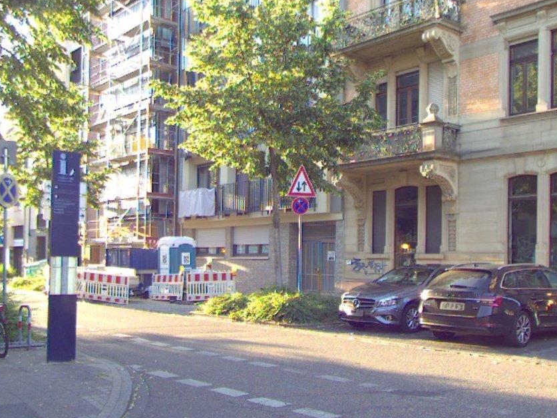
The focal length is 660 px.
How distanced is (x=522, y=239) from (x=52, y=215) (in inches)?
606

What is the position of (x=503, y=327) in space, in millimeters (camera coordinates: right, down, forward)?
(4045, 2061, 12078)

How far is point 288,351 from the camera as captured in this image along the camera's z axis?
10248mm

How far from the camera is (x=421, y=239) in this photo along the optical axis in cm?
2128

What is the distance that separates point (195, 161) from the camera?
102ft

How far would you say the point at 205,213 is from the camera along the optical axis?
29.4m

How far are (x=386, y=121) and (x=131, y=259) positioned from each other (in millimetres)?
11194

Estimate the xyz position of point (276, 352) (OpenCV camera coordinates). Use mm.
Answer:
(-40, 2152, 10120)

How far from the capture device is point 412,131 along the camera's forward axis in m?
20.3

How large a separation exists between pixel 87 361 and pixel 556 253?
15186 mm

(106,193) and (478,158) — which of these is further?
(106,193)

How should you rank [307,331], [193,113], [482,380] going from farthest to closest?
[193,113], [307,331], [482,380]

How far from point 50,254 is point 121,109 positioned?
24.6 meters

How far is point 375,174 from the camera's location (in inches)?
895

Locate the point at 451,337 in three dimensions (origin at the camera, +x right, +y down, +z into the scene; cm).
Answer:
(332, 238, 1280)

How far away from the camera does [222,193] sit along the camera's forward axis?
28448 millimetres

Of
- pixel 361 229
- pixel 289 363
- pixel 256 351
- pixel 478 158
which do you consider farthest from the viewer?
pixel 361 229

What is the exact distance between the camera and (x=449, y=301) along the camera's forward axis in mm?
12238

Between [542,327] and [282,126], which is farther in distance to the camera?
[282,126]

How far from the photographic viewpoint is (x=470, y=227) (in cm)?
1994

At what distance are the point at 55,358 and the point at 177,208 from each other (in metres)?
21.7

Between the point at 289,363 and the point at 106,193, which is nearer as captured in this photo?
the point at 289,363

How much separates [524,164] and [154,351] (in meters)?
12.8
